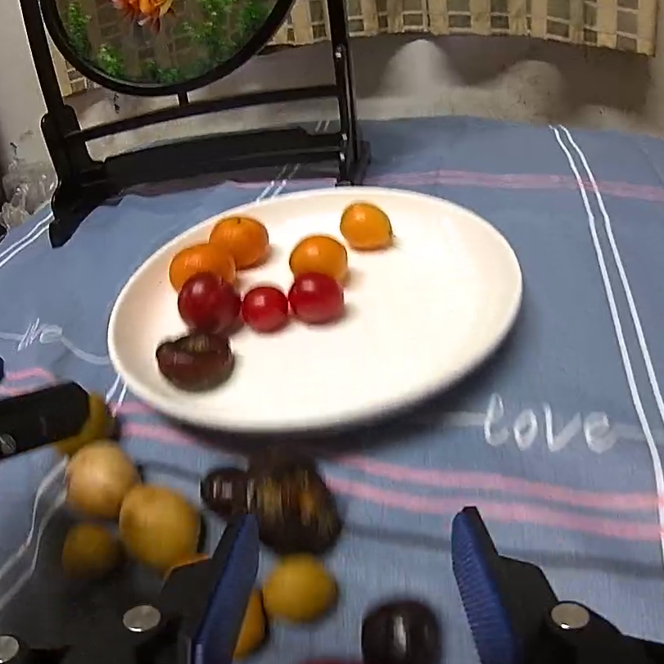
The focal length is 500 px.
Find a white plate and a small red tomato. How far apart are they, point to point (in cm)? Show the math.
White plate: pixel (431, 304), depth ≈ 30.8 cm
Small red tomato: pixel (313, 296), depth ≈ 29.1 cm
Offset in the image plane ≈ 7.2 cm
Depth offset = 30.8 − 29.1 = 1.7 cm
Distance = √(offset in the image plane² + depth offset²) = √(7.2² + 1.7²) = 7.4 cm
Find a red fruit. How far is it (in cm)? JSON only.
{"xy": [263, 304], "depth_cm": 29.2}
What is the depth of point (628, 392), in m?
0.240
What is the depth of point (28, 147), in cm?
120.3
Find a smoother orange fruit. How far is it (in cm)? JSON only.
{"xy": [194, 259], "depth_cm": 31.1}
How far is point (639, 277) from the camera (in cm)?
30.3
